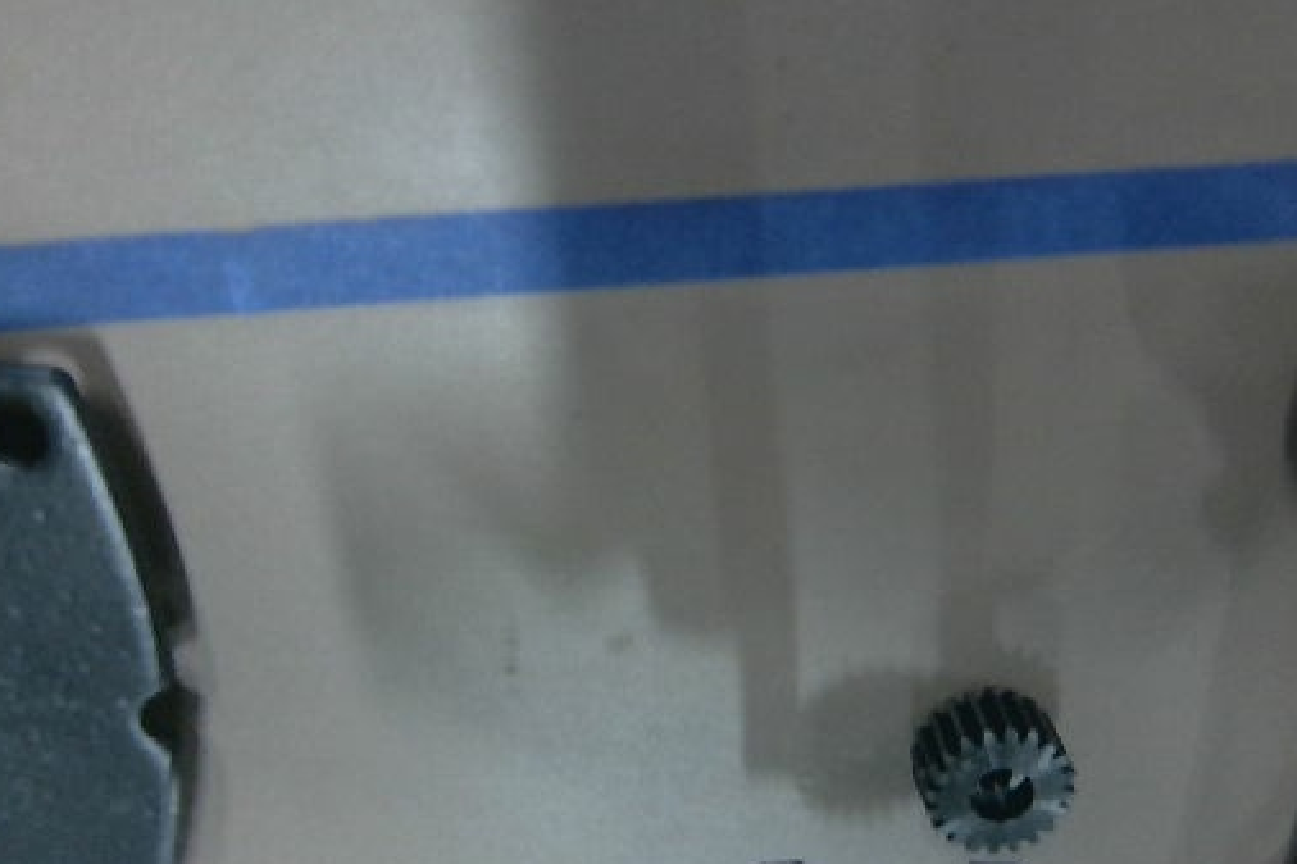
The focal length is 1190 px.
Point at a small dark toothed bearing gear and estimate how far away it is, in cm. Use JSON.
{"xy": [988, 757], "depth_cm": 16.0}
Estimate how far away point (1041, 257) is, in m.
0.143
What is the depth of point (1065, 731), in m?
0.173
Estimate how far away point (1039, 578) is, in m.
0.161
